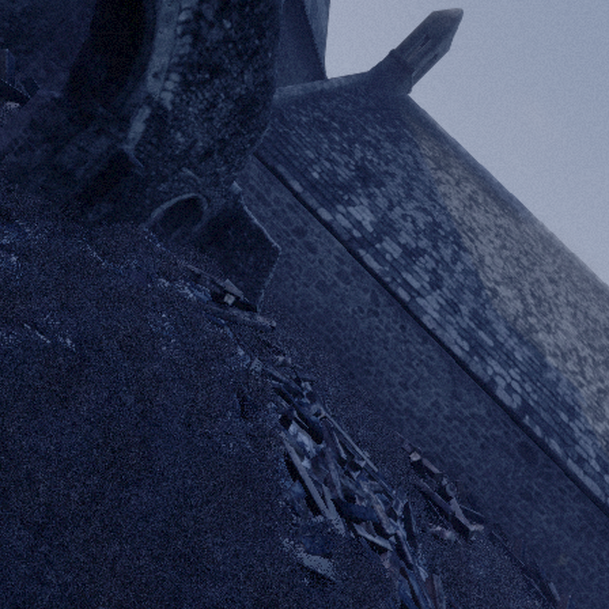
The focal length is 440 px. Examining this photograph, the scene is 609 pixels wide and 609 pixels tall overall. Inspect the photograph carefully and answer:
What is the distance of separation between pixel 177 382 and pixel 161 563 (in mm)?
2147

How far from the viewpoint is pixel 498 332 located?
12.4 m

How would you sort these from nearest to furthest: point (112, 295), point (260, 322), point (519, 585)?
1. point (112, 295)
2. point (260, 322)
3. point (519, 585)

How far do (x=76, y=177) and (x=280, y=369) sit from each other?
4.84m

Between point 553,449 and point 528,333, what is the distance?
3389mm

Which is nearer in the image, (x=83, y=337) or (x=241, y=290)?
(x=83, y=337)

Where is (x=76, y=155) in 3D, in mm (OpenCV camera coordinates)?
(-2874, -1919, 5599)

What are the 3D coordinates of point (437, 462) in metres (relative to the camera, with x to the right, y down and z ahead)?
(3.56, 4.13, 11.76)

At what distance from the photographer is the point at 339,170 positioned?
13.1 meters

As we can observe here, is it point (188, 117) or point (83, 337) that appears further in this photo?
point (188, 117)

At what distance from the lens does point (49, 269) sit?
490 centimetres

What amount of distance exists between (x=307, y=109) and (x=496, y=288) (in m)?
8.51

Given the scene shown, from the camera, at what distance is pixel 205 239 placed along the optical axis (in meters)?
9.87

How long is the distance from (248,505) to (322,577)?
1.37 meters

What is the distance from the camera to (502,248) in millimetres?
14668

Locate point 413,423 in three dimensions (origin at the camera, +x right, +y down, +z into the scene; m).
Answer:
(2.98, 3.12, 11.82)

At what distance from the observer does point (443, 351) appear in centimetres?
1161

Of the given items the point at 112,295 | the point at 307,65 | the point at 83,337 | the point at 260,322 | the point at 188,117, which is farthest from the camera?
the point at 307,65

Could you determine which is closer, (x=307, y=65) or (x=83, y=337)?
(x=83, y=337)

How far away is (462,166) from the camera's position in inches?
649

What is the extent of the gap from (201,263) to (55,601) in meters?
7.55

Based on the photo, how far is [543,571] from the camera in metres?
11.3

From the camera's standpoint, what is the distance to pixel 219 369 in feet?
21.4
